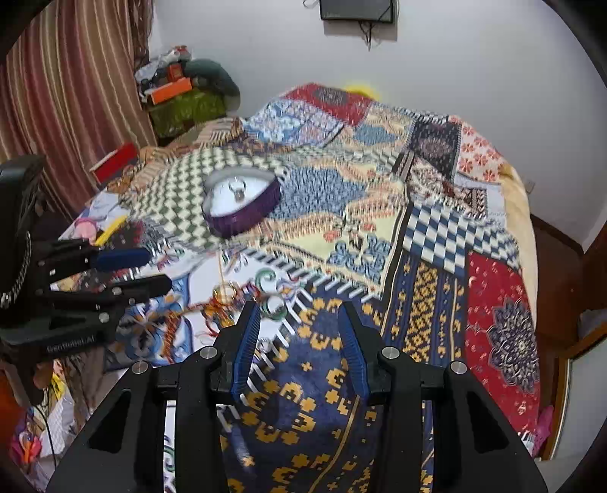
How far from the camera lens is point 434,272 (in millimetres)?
210

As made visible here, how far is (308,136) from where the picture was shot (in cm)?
51.0

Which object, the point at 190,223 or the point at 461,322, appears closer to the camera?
the point at 461,322

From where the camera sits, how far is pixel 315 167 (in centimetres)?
32.2

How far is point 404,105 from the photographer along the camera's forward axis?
3.475ft

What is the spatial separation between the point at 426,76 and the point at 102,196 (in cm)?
165.5

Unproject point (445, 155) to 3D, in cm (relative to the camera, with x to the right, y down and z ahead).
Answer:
(37.8, -24.0, 46.8)

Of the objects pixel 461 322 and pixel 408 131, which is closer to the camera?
pixel 461 322

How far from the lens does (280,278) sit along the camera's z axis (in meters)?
0.19

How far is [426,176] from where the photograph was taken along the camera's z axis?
14.42 inches

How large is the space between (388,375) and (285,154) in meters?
0.41

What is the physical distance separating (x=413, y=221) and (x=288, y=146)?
0.33m

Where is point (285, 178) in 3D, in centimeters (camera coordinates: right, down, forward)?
(-1.5, -10.0, 31.4)

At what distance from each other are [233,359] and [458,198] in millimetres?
454

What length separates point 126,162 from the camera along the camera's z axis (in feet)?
3.11

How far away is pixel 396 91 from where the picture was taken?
1.02 m

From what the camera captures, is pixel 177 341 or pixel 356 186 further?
pixel 356 186

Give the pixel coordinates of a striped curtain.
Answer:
[64, 95]
